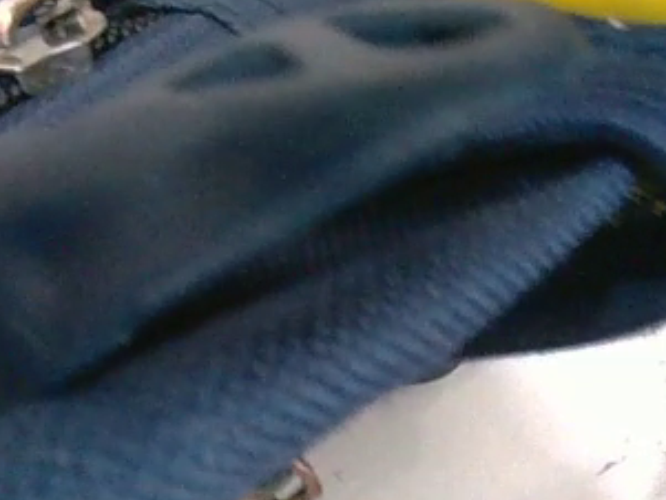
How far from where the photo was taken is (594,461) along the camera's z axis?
268mm

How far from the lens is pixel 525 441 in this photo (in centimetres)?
26.7

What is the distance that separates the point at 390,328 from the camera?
5.5 centimetres

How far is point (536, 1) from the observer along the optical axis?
8.0 centimetres

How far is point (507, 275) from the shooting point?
0.059 metres
